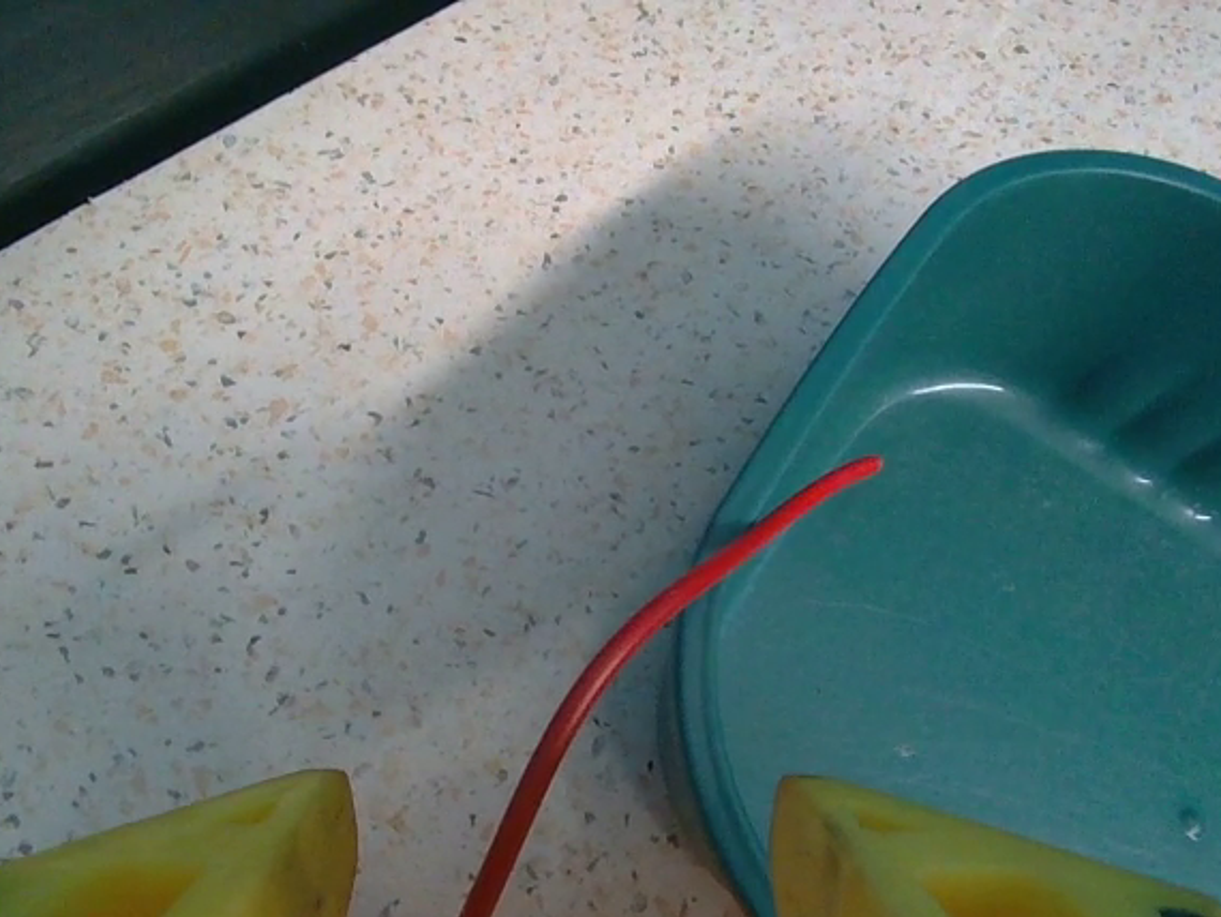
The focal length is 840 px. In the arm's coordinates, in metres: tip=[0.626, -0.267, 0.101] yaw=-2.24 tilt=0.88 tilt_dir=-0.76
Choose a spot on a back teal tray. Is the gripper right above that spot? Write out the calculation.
Back teal tray: pixel (990, 637)
Where the gripper would land: (521, 841)
Error right in the image ≈ 0.104 m
Error up in the image ≈ 0.043 m
Image right, in the arm's axes = (cos(yaw), sin(yaw)) = (cos(-2.24), sin(-2.24)) = (-0.620, -0.784)
Image up, in the arm's axes = (-sin(yaw), cos(yaw)) = (0.784, -0.620)
Move = error right · image right + error up · image up = 0.104 · (-0.620, -0.784) + 0.043 · (0.784, -0.620) = (-0.031, -0.108) m
Goal = tip + move = (0.626, -0.267) + (-0.031, -0.108) = (0.595, -0.375) m
Distance to move = √((-0.031)² + (-0.108)²) = 0.112 m
Lined up (within 0.02 m)? 0.112 ≥ 0.02, so no
